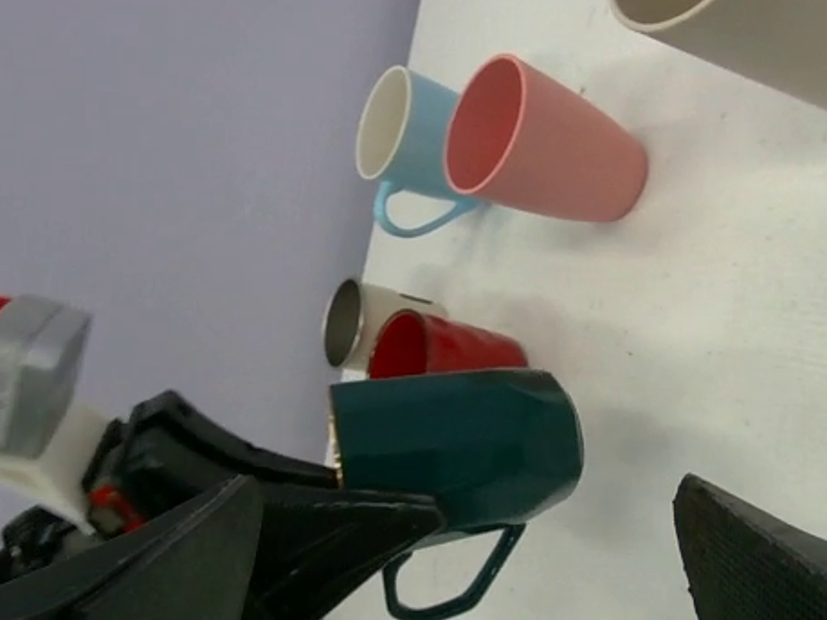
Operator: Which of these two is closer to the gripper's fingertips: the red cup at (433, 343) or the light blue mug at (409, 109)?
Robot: red cup
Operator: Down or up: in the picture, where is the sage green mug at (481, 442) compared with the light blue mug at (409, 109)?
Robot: down
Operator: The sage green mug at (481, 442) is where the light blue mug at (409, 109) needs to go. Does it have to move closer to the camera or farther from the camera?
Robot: closer
